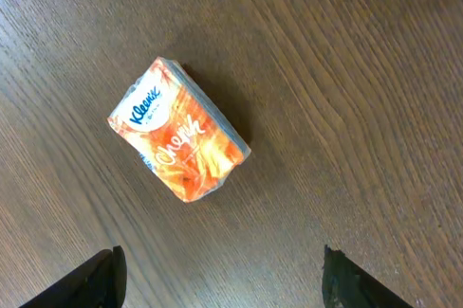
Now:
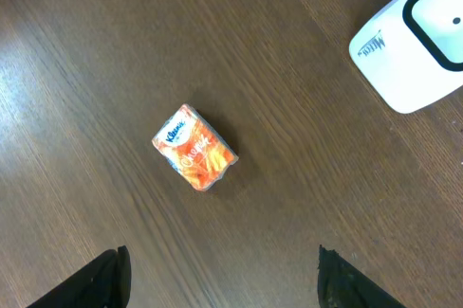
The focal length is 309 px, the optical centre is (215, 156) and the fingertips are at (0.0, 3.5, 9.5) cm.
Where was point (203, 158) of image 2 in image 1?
[193, 153]
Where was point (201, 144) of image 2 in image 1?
[188, 131]
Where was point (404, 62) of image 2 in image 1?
out of view
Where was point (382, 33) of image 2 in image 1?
out of view
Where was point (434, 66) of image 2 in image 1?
out of view
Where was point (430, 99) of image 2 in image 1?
out of view
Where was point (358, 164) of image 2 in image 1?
[451, 168]
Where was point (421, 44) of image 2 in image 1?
out of view
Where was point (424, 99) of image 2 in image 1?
out of view
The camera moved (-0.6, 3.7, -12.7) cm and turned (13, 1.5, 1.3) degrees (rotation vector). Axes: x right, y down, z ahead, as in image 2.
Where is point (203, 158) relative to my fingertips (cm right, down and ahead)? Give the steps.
Same point in image 1: (193, 153)
Lens distortion: small
Corrected for the turn = (193, 153) rotated by (-13, -1.5, -1.3) degrees = (185, 225)
Parallax in y = 225 - 158 = 67 px
Pixels from centre = 225 - 156 = 69 px
Depth = (focal length · move down - pixels from centre · move ahead) / parallax = (309 · 3.7 - 69 · (-12.7)) / 67 = (1143.3 - (-876.3)) / 67 = 2019.6 / 67 = 30.1 cm
Right of the camera = (x - centre x) · depth / focal length = (203 - 215) · 30.1 / 309 = -1.2 cm
Down from the camera = (y - centre y) · depth / focal length = (158 - 156) · 30.1 / 309 = 0.2 cm
From the fingertips = (right, down, depth) - fingertips = (-1.2, 0.2, 30.1) - (0.0, 3.5, 9.5) = (-1.2, -3.3, 20.6) cm
Would the fingertips close on that exact spot? no
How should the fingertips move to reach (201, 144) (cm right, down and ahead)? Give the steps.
Same point in image 1: (188, 131)
Lens distortion: small
Corrected for the turn = (188, 131) rotated by (-13, -1.5, -1.3) degrees = (180, 202)
Parallax in y = 202 - 144 = 58 px
Pixels from centre = 202 - 156 = 46 px
Depth = (focal length · move down - pixels from centre · move ahead) / parallax = (309 · 3.7 - 46 · (-12.7)) / 58 = (1143.3 - (-584.2)) / 58 = 1727.5 / 58 = 29.8 cm
Right of the camera = (x - centre x) · depth / focal length = (201 - 215) · 29.8 / 309 = -1.4 cm
Down from the camera = (y - centre y) · depth / focal length = (144 - 156) · 29.8 / 309 = -1.2 cm
From the fingertips = (right, down, depth) - fingertips = (-1.4, -1.2, 29.8) - (0.0, 3.5, 9.5) = (-1.4, -4.7, 20.3) cm
Would the fingertips close on that exact spot? no
